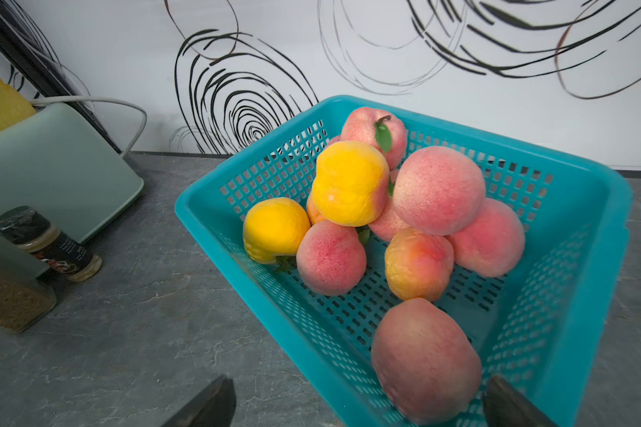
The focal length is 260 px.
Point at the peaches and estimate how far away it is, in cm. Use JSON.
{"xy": [438, 191], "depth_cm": 19.7}
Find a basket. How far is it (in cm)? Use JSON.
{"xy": [592, 231], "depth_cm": 19.1}
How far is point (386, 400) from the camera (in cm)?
19.0
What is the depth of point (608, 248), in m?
0.172
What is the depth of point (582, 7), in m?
0.302
